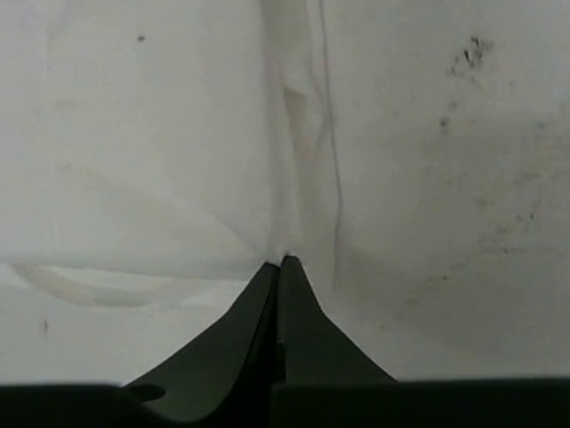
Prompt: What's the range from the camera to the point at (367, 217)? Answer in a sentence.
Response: Measured from the camera, the point at (367, 217) is 17.0 cm away.

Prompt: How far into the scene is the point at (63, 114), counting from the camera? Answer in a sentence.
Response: The point at (63, 114) has a depth from the camera of 21.3 cm.

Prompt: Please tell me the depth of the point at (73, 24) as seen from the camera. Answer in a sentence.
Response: The distance from the camera to the point at (73, 24) is 20.3 cm.

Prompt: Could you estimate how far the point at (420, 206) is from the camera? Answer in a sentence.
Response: In this image, the depth of the point at (420, 206) is roughly 16.1 cm.

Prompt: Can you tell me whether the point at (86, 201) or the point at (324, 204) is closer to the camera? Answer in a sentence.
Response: Of the point at (86, 201) and the point at (324, 204), the shallower in depth is the point at (324, 204).

